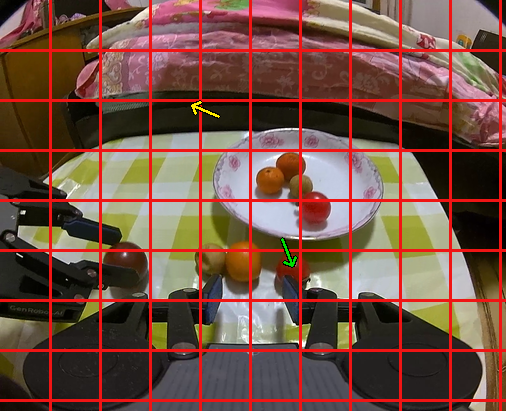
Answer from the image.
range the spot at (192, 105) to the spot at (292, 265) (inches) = 11.7
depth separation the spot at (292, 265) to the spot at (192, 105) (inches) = 5.9
